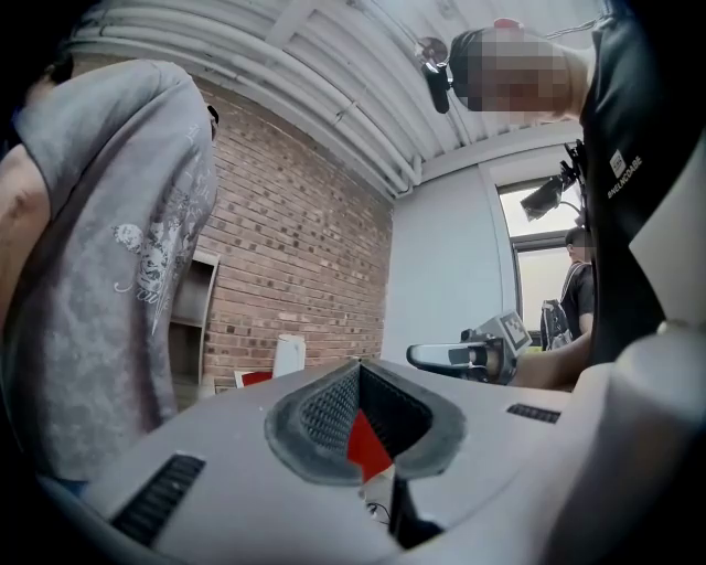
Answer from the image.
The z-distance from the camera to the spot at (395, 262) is 1.73 m.
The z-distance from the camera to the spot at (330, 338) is 1.18 m.
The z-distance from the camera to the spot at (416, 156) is 1.52 m.
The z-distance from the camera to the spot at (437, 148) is 1.39 m.
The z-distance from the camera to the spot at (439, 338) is 1.22 m.
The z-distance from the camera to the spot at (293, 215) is 1.04 m.
